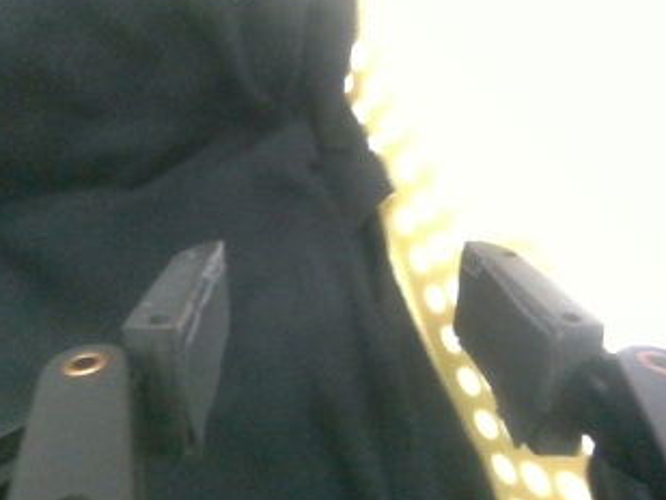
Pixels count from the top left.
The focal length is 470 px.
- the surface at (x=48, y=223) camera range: 0.19 metres.
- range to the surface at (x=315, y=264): 0.20 metres.
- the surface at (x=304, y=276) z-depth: 0.20 metres.
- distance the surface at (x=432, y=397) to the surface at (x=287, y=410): 0.06 metres.
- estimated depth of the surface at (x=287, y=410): 0.19 metres.
